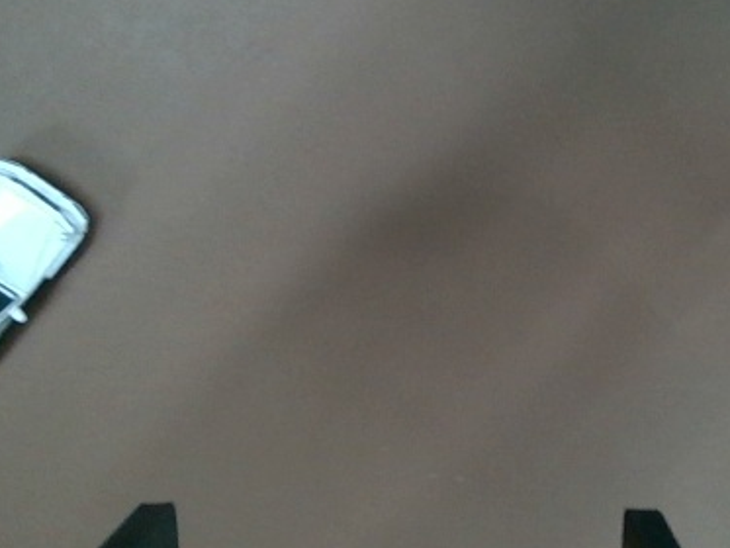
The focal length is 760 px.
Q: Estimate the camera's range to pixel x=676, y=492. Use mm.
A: 450 millimeters.
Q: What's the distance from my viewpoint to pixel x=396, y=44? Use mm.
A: 356 millimeters.
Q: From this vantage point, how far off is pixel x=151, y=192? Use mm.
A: 372 millimeters.
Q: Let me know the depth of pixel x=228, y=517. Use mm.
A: 430 millimeters.
